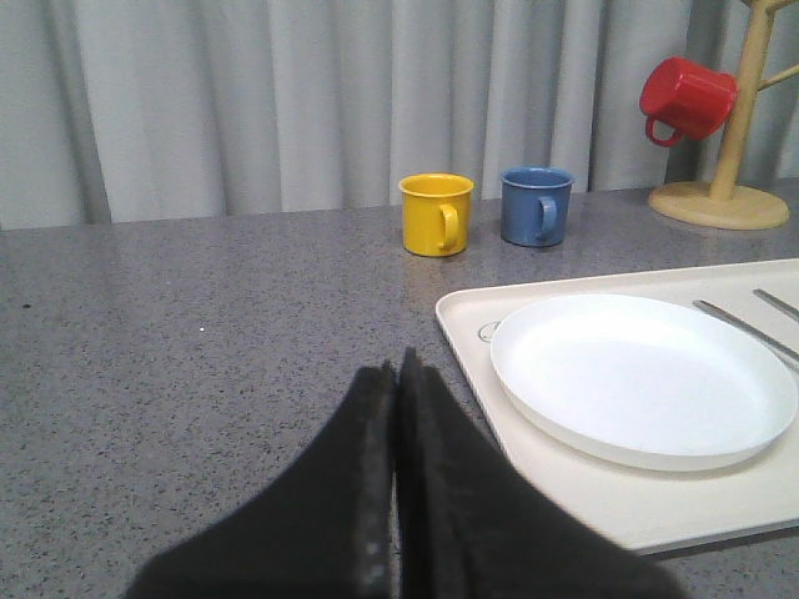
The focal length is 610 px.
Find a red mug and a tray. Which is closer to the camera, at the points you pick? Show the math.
Red mug: pixel (687, 96), depth ≈ 65.9 cm
Tray: pixel (651, 511), depth ≈ 31.7 cm
Depths: 31.7 < 65.9
Closer to the camera: tray
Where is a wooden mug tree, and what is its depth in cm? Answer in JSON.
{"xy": [722, 205], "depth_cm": 73.0}
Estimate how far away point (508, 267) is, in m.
0.60
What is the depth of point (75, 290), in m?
0.57
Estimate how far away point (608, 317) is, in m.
0.49
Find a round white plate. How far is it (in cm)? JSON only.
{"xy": [639, 381], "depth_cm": 42.0}
